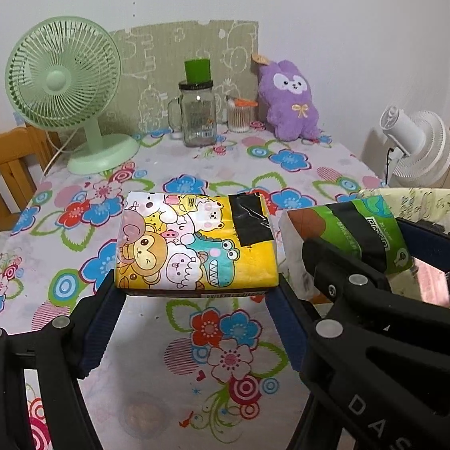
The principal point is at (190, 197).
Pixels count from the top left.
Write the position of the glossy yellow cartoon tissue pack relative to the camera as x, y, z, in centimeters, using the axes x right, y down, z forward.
(0.0, 1.5, 11.0)

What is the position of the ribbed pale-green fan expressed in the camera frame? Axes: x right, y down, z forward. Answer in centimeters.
(-21.2, -19.4, 32.3)

